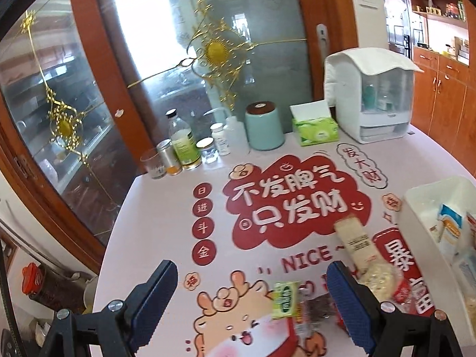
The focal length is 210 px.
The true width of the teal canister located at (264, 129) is 10 cm.
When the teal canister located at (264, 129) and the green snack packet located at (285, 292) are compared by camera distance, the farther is the teal canister.
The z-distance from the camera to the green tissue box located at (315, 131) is 57 cm.
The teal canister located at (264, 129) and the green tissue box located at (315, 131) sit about 15 cm from each other.
